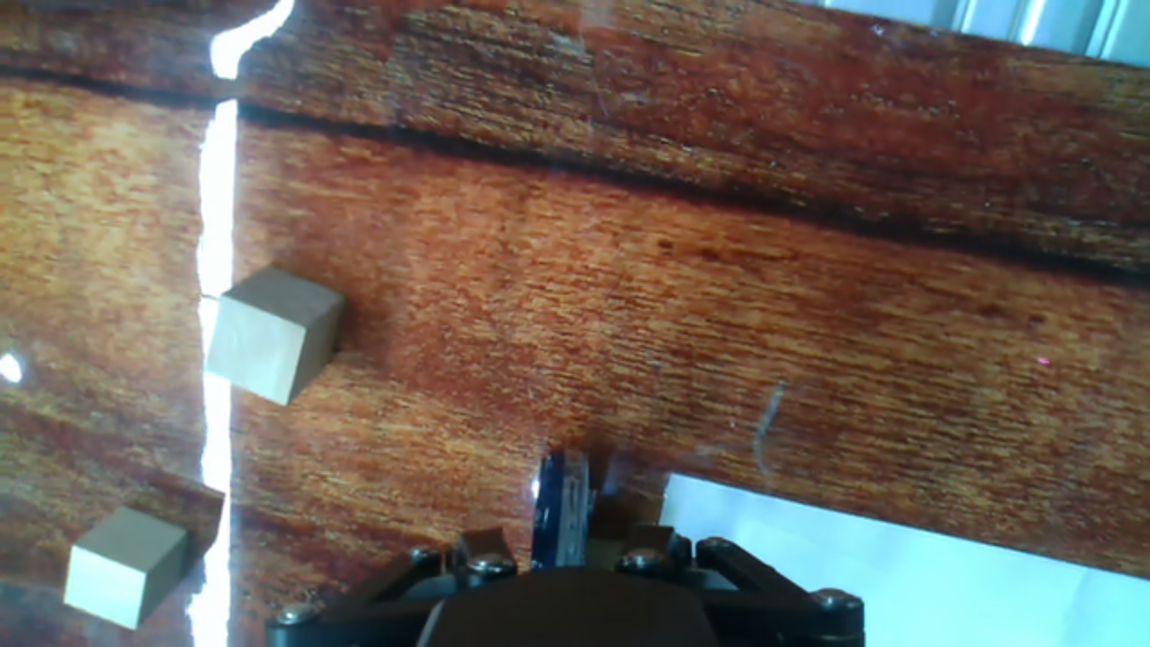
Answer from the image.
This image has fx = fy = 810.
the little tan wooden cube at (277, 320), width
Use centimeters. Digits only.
4.0

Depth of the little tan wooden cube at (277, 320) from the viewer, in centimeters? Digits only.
25.8

